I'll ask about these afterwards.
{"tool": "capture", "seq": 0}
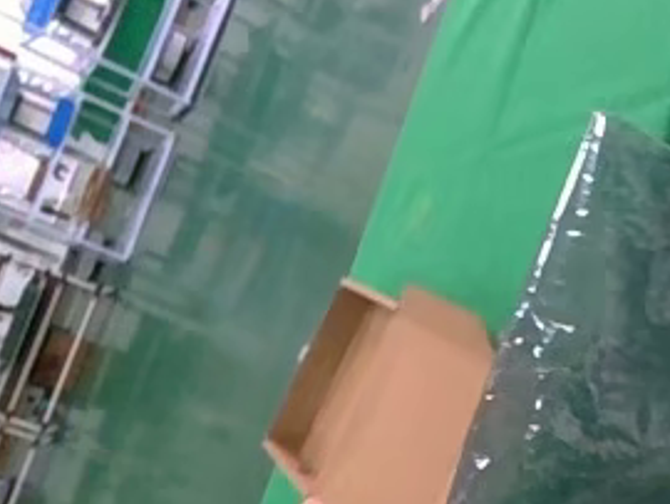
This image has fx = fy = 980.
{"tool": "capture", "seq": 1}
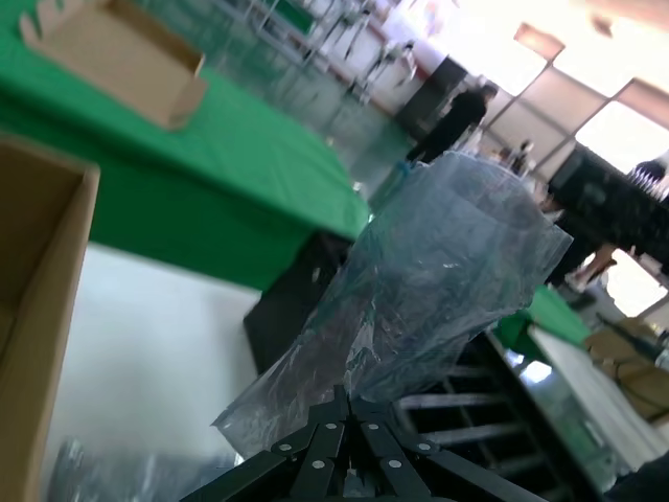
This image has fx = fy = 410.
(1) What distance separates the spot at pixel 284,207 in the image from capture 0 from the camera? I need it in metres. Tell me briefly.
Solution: The depth is 5.15m.
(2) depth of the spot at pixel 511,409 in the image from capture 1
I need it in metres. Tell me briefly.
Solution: Roughly 0.54m.
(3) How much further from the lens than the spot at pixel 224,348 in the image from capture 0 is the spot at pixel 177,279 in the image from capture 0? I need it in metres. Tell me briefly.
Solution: That's about 1.35m.
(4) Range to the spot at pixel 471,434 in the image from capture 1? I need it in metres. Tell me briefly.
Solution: The depth is 0.43m.
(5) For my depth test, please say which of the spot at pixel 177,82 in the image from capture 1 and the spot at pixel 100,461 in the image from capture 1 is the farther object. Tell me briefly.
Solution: The spot at pixel 177,82 in the image from capture 1 is further.
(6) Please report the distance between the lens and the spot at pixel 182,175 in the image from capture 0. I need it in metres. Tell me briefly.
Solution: Maybe 7.29m.
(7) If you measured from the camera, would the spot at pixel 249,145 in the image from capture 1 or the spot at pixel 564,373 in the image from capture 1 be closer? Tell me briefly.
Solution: The spot at pixel 249,145 in the image from capture 1 is nearer the lens.
